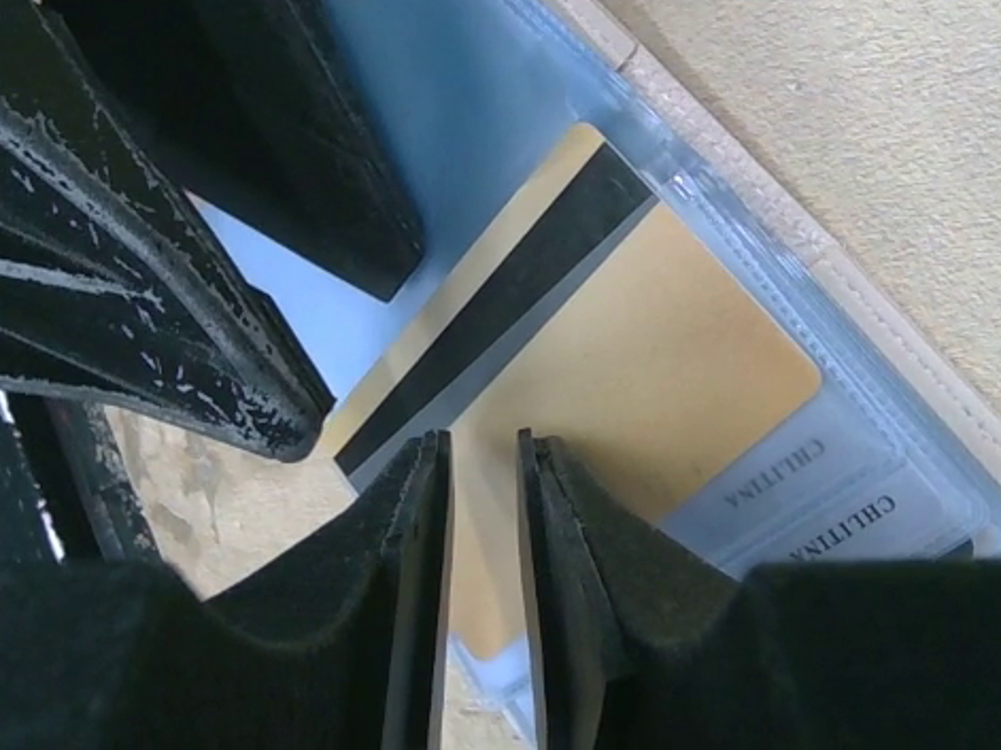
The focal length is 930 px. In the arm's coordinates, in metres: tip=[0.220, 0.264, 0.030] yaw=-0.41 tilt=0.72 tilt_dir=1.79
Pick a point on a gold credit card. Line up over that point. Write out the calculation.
Gold credit card: at (647, 347)
Going straight down, the gripper lands at: (520, 449)
Offset right in the image ≈ 0.022 m
Offset up in the image ≈ 0.022 m
Image right, in the arm's axes = (cos(yaw), sin(yaw)) = (cos(-0.41), sin(-0.41)) = (0.917, -0.399)
Image up, in the arm's axes = (-sin(yaw), cos(yaw)) = (0.399, 0.917)
Move = offset right × image right + offset up × image up = 0.022 × (0.917, -0.399) + 0.022 × (0.399, 0.917) = (0.029, 0.011) m
New position = tip + move = (0.220, 0.264) + (0.029, 0.011) = (0.249, 0.275) m
Distance to move = √(0.029² + 0.011²) = 0.031 m
Lined up to begin with (within 0.02 m)? 0.031 ≥ 0.02, so no
